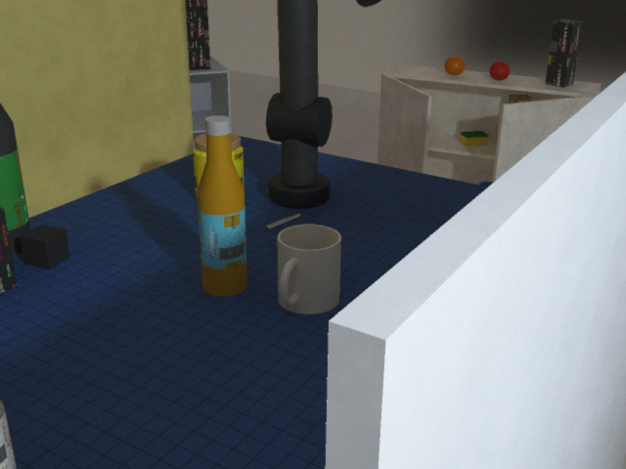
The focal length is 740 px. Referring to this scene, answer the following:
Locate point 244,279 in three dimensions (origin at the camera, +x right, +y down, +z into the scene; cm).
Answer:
(-9.2, 6.0, 98.3)

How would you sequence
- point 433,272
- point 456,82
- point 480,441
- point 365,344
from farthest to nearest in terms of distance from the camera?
point 456,82 > point 480,441 > point 433,272 > point 365,344

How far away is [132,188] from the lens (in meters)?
1.33

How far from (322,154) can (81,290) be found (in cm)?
67.0

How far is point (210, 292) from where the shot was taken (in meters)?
0.98

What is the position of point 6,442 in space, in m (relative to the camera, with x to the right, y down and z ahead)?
(-0.228, 0.154, 0.549)

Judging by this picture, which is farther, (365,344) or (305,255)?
(305,255)

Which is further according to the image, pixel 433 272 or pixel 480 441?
pixel 480 441

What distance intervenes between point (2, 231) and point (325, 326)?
1.419 ft

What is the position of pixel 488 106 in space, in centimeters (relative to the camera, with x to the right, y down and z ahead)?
(66.6, -48.4, 280.5)

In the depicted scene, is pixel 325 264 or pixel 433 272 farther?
pixel 325 264

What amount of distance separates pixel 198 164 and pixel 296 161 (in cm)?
16.6

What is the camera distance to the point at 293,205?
1244 mm

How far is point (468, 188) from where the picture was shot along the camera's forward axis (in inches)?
53.13

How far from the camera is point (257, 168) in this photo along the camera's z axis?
1436 mm

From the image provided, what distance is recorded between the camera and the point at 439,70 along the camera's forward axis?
2.78 meters

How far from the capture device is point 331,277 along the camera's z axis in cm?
92.4

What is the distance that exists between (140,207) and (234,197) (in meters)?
0.38

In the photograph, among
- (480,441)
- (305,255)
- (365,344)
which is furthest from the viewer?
(305,255)

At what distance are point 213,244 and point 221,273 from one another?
0.04m

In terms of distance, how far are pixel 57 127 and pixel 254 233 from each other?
1.618 ft

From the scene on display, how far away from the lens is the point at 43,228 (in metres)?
1.06

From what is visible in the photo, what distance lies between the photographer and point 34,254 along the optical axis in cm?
103.6
